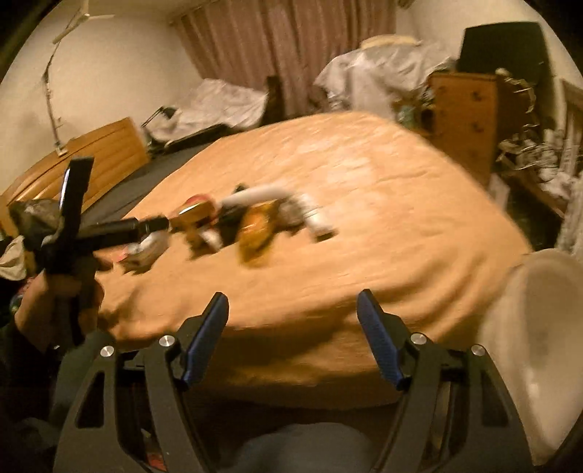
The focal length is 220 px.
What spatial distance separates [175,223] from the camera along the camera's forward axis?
43.9cm

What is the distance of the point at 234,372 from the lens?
0.232m

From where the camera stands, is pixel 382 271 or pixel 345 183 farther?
pixel 345 183

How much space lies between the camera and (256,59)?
1.982 metres

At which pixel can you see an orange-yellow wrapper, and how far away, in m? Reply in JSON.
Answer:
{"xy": [255, 227], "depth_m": 0.325}

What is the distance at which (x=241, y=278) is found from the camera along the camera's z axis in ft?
0.963

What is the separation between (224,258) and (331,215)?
0.183 metres

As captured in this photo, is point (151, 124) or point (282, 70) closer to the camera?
point (151, 124)

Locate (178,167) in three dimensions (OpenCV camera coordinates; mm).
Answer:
(-640, -402, 1075)

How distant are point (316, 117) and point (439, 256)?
1306 mm

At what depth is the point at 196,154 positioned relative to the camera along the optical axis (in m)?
1.229

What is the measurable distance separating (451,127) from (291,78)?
1813 millimetres

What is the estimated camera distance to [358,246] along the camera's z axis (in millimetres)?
279

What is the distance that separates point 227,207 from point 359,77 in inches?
75.73

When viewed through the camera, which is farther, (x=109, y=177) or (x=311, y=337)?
(x=109, y=177)

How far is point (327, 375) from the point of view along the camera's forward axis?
0.678ft

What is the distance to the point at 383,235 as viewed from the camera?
28.1 cm

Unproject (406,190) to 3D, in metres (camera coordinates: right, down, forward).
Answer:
(0.201, -0.089, 0.360)
